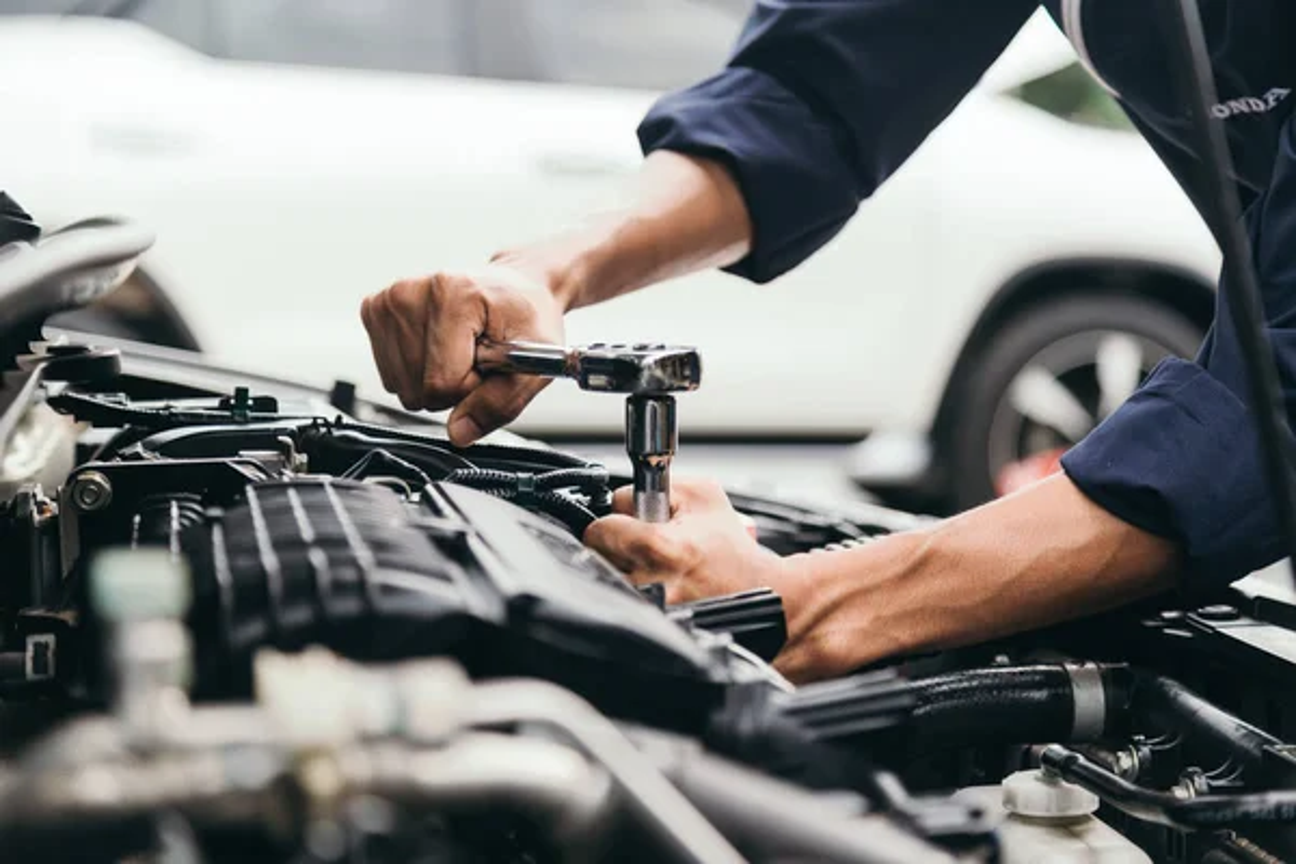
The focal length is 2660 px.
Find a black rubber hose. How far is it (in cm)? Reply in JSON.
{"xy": [996, 705], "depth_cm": 164.6}
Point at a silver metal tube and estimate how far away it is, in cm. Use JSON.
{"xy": [651, 452], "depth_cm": 167.6}
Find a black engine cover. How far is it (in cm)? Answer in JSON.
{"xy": [435, 595], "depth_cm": 130.7}
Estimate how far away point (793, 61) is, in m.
2.248
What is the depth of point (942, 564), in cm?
174.0
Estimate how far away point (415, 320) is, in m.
1.948
